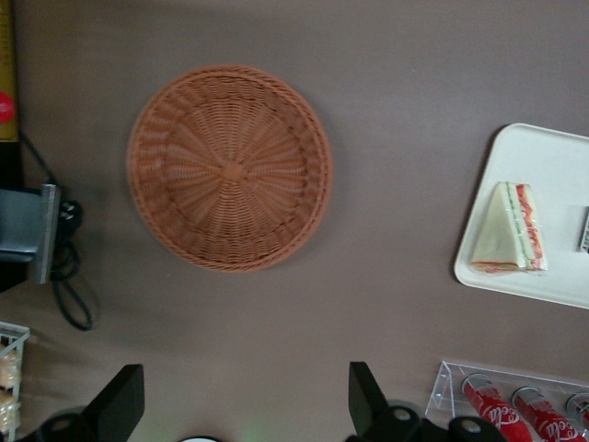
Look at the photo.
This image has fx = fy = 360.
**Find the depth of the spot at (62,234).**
Somewhere near 21.8 inches.

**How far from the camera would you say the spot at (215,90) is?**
Looks like 19.7 inches.

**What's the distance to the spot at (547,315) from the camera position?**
I'd estimate 23.9 inches.

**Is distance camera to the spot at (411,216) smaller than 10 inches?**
no

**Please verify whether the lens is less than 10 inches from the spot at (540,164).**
no

